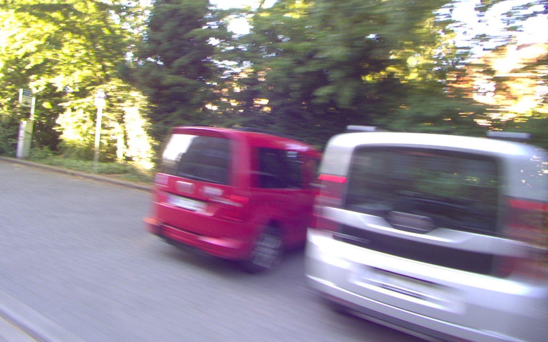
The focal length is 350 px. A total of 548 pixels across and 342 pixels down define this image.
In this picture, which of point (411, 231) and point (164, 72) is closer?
point (411, 231)

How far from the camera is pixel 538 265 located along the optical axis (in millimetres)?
2556

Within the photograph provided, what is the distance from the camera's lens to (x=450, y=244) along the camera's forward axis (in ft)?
8.86

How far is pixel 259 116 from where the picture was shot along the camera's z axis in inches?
403

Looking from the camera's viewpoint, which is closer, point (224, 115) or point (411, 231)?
point (411, 231)

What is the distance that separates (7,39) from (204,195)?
11963 millimetres

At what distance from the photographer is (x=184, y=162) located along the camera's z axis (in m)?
4.52

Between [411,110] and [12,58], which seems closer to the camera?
[411,110]

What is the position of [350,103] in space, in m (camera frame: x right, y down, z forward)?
(1.96, -1.66, 9.01)

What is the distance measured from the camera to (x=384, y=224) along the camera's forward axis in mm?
2967

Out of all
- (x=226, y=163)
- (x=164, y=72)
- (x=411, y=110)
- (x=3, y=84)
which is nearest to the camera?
(x=226, y=163)

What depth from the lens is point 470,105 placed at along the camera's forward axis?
759 centimetres

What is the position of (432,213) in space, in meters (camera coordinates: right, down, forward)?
(1.25, 0.32, 2.79)

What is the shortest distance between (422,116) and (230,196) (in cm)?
576

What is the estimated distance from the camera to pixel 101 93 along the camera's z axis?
13183 mm

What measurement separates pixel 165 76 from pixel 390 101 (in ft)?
22.1

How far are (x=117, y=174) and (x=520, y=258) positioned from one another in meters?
13.4

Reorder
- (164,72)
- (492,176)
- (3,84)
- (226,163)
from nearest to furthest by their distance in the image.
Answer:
(492,176) < (226,163) < (164,72) < (3,84)

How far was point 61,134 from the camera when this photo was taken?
1801 cm

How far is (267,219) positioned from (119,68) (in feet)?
29.5

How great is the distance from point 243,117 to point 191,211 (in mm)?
6324

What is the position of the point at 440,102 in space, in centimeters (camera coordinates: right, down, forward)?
(370, -147, 787)

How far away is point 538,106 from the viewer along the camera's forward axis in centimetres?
796
